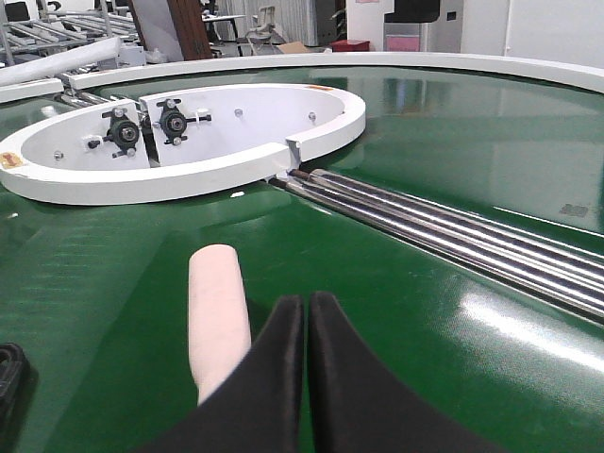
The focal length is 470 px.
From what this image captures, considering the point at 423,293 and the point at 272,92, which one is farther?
the point at 272,92

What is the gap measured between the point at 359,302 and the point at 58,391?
0.759 ft

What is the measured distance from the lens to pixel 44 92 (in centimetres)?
139.0

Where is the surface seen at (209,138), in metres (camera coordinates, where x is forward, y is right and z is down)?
(1.138, -0.227, -0.178)

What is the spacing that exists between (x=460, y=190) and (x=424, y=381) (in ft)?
1.08

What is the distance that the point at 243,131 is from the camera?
1.15m

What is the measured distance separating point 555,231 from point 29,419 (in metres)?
0.48

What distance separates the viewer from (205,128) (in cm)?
112.6

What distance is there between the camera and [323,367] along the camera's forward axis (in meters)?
0.09

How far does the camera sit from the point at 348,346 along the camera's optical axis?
94 millimetres

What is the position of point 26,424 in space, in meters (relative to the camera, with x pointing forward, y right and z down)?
(0.303, -0.178, 0.138)

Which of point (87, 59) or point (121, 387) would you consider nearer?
point (121, 387)

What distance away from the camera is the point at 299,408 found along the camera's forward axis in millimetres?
87

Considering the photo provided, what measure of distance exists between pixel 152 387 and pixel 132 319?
85 millimetres

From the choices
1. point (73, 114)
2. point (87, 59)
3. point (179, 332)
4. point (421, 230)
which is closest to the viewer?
point (179, 332)

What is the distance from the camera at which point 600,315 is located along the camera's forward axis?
353 mm

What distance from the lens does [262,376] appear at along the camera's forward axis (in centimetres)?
8.4

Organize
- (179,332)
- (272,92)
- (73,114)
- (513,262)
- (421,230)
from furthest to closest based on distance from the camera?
(272,92) → (73,114) → (421,230) → (513,262) → (179,332)

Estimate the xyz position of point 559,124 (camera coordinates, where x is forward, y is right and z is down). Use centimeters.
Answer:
(78.3, 42.8, -14.5)

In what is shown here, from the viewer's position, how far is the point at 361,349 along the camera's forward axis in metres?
0.09

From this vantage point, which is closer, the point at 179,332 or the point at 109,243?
the point at 179,332

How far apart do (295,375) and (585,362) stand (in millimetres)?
306

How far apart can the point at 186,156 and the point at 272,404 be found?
1.11m
